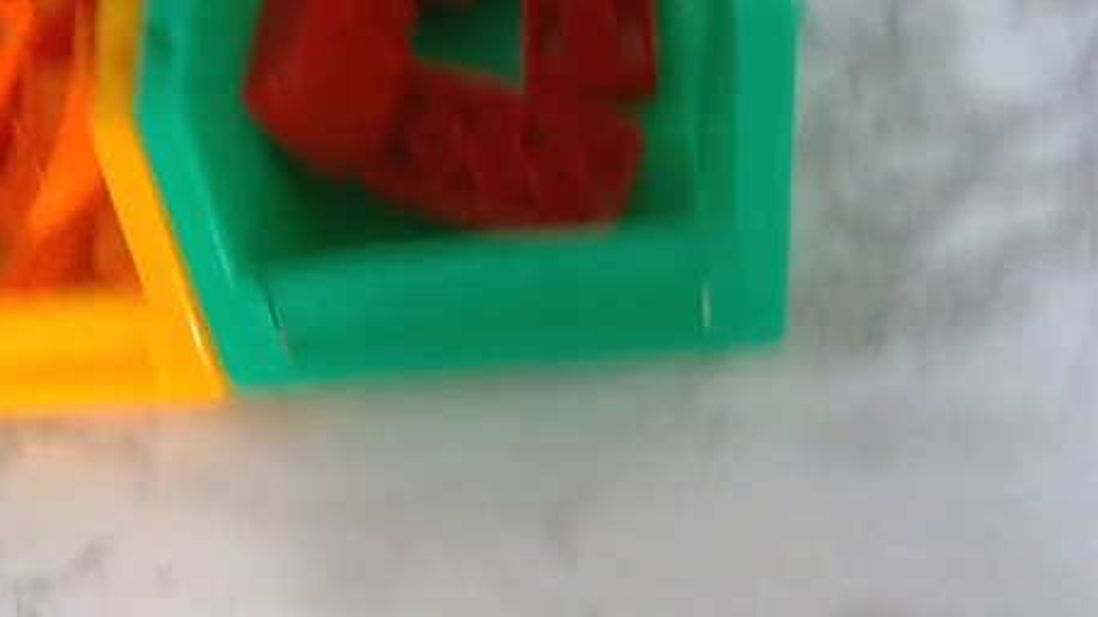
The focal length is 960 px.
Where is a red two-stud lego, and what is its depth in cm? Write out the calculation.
Location: (332, 39)
Endpoints: (256, 30), (407, 65)
Apparent size = √((407 - 256)² + (65 - 30)²) = 155 px
True size ≈ 3.5 cm
Distance = focal length · true size / apparent size = 960 · 3.5 / 155 = 21.7 cm
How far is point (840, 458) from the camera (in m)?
0.211
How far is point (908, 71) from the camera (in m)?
0.234
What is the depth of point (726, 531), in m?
0.213
